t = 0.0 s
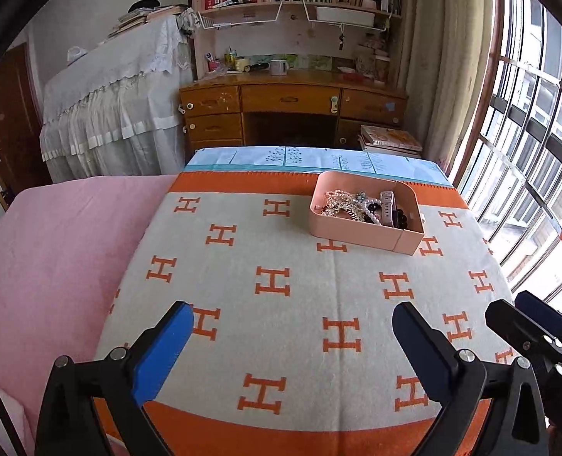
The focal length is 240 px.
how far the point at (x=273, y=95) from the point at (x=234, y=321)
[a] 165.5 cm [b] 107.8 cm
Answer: b
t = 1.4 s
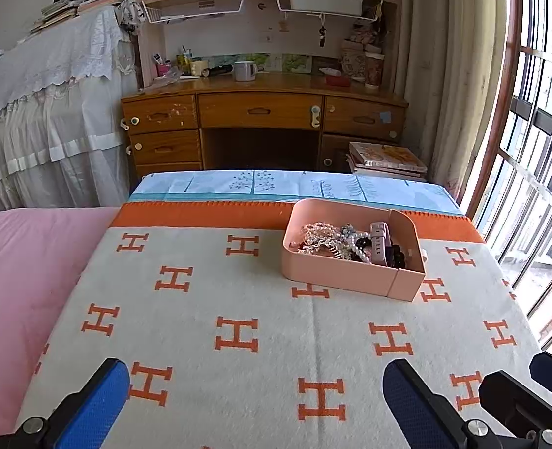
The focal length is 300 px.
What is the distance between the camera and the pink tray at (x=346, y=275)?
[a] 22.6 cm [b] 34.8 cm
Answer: b
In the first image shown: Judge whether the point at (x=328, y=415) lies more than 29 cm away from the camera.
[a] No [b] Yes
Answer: a
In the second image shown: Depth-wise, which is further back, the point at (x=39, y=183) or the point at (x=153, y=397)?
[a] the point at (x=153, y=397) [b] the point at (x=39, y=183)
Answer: b
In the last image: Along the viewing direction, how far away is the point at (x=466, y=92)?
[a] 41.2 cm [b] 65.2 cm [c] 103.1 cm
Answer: b
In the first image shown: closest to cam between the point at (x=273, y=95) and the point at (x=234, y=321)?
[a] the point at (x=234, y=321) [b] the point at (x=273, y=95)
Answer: a
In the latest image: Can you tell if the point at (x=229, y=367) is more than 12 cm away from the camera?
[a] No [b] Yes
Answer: b
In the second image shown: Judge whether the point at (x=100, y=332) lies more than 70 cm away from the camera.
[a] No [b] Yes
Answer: a
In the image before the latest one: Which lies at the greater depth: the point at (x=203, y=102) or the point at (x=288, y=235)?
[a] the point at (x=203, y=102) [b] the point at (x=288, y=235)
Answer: a
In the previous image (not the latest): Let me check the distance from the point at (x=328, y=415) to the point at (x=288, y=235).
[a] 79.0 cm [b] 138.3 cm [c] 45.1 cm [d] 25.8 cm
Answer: d
